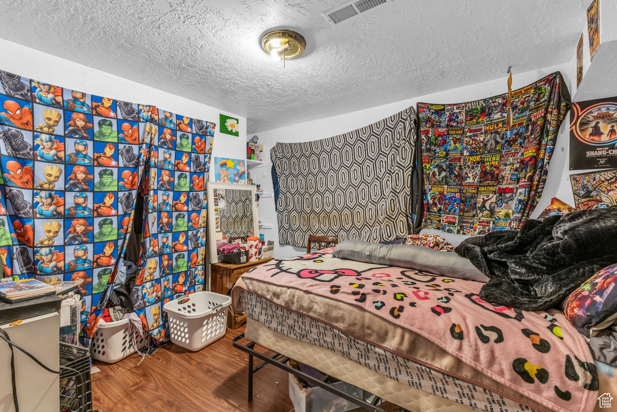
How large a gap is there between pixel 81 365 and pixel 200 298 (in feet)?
4.32

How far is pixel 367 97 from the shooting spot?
9.59 ft

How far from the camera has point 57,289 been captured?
140 cm

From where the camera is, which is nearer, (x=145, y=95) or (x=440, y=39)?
(x=440, y=39)

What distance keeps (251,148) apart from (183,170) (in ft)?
4.50

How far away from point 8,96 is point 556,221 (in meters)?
3.39

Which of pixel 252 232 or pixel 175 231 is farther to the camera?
pixel 252 232

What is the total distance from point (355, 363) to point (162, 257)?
2.10 meters

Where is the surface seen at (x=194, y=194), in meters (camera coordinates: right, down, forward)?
(-1.22, -0.12, 2.82)

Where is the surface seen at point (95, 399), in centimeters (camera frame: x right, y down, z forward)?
(-140, 127, 174)

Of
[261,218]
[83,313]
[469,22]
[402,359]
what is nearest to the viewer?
[402,359]

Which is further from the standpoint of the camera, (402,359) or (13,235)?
(13,235)

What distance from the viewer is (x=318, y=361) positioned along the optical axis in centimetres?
134

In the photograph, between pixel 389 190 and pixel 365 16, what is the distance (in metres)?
1.74

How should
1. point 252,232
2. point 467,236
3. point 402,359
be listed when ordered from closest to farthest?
point 402,359
point 467,236
point 252,232

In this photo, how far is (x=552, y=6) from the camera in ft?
5.13

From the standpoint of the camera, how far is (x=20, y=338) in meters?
1.11

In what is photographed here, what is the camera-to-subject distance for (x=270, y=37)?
1808 mm

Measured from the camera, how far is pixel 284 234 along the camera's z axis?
12.7 ft

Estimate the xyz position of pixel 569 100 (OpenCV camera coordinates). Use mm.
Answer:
(2106, -851, 2125)

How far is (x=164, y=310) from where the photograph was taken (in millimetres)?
2490

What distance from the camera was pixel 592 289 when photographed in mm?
967

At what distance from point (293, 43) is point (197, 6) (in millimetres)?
631
